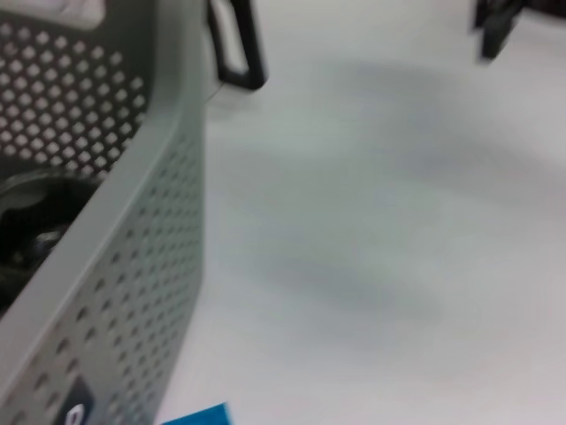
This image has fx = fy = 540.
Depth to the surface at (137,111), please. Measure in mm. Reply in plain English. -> Maybe 283 mm.
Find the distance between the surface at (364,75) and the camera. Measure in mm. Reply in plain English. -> It's 499 mm away.
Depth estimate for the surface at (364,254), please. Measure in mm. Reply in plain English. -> Close to 346 mm.
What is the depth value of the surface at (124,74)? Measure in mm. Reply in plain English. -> I'd estimate 269 mm.
